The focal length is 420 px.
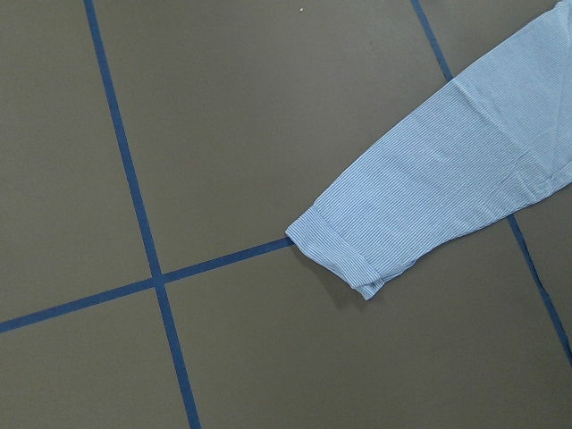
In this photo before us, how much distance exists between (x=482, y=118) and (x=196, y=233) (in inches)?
14.49

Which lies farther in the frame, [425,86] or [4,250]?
[425,86]

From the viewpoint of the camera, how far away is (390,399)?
0.424 meters

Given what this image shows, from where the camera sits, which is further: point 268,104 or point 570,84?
point 570,84

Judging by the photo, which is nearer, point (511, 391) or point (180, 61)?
point (511, 391)

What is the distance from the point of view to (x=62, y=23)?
488 mm

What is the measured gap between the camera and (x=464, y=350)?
442 millimetres

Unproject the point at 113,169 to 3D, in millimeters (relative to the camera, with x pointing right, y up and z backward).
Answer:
(-188, 52, -453)

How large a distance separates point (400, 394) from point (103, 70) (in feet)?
1.588

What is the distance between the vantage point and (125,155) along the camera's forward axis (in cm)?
45.8

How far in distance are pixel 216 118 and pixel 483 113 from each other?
322mm

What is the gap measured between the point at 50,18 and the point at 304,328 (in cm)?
46.3

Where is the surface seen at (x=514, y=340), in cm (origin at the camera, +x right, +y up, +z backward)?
(24.7, -13.4, -45.0)

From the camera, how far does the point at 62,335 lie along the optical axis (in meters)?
0.409

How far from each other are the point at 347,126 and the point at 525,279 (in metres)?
0.266

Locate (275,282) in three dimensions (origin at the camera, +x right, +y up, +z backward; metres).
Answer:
(-0.011, -0.070, -0.440)

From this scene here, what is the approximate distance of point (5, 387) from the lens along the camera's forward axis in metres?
0.393

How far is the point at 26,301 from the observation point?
1.355 feet

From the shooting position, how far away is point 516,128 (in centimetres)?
50.8

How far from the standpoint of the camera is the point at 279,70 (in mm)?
500

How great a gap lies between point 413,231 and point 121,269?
316 mm

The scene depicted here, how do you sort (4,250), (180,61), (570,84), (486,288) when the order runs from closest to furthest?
1. (4,250)
2. (486,288)
3. (180,61)
4. (570,84)

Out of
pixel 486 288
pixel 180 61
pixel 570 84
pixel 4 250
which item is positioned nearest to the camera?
pixel 4 250
